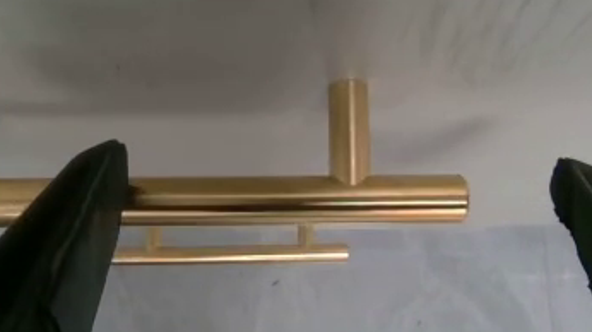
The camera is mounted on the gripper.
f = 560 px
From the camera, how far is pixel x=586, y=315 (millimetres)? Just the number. 563
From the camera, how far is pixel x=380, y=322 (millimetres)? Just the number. 546
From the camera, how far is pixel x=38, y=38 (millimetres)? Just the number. 164
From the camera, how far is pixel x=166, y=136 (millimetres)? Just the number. 228
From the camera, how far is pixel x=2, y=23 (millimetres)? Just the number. 156
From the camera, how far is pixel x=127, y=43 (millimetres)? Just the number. 171
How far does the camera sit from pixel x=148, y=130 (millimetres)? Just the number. 229
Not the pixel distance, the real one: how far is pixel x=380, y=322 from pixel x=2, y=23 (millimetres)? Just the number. 466
